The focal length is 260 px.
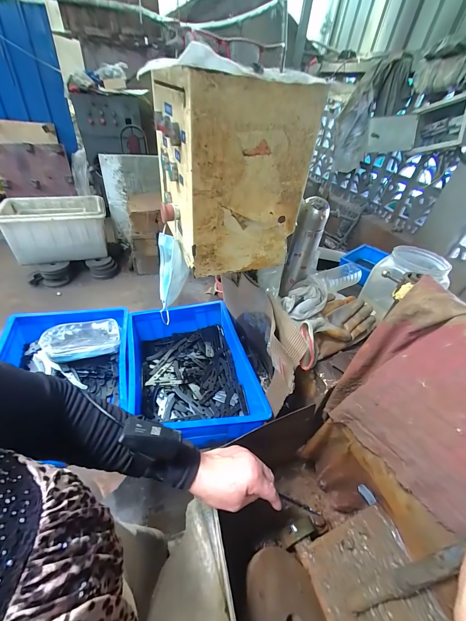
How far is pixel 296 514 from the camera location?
0.49 metres

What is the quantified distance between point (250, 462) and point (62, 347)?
0.59 metres

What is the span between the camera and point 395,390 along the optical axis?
1.212 feet

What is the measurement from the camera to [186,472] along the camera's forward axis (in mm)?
346

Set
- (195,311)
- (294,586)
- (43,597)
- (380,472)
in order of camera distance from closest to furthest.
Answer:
(43,597) → (380,472) → (294,586) → (195,311)

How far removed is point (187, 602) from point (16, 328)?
2.411 ft

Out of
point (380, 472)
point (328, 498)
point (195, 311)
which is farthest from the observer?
point (195, 311)

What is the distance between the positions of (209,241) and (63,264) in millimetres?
1987

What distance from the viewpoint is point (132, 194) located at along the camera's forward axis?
2.05m

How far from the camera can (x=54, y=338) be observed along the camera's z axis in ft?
2.38

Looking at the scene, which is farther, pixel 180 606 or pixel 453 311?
pixel 180 606

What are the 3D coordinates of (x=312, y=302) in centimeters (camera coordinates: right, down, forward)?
(17.3, -1.8, 57.4)

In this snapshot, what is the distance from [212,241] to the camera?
454 mm

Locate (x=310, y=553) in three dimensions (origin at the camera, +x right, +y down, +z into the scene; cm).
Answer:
(13.0, 40.8, 44.4)

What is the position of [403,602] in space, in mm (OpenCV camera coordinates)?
(219, 376, 340)

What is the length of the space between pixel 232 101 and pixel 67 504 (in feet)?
1.50

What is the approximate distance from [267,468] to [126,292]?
2073mm

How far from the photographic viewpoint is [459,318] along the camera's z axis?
0.36 m

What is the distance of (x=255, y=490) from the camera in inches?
13.87

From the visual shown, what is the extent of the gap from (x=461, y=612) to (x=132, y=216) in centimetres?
212.3

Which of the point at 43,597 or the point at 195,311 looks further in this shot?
the point at 195,311

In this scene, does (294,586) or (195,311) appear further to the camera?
(195,311)

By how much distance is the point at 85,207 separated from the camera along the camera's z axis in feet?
6.81
